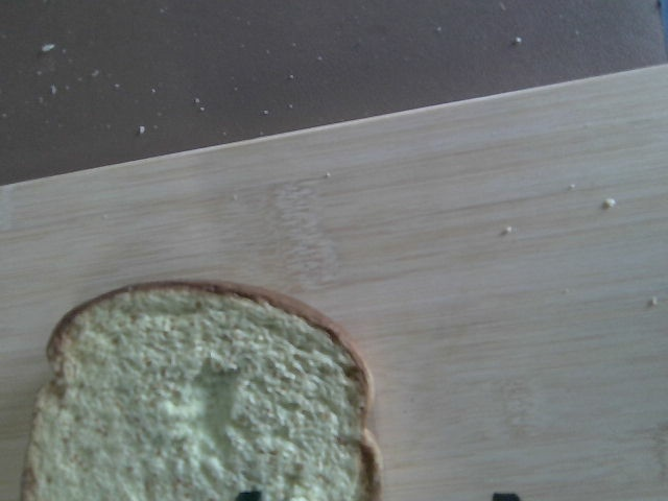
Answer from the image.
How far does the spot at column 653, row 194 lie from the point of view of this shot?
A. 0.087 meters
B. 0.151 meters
B. 0.151 meters
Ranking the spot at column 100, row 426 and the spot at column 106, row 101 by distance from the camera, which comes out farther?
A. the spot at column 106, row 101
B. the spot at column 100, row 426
A. the spot at column 106, row 101
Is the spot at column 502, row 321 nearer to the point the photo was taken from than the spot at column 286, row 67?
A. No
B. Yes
B. Yes
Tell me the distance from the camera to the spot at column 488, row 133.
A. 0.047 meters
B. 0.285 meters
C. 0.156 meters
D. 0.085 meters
C. 0.156 meters
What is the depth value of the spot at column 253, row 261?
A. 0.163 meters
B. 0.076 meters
A. 0.163 meters
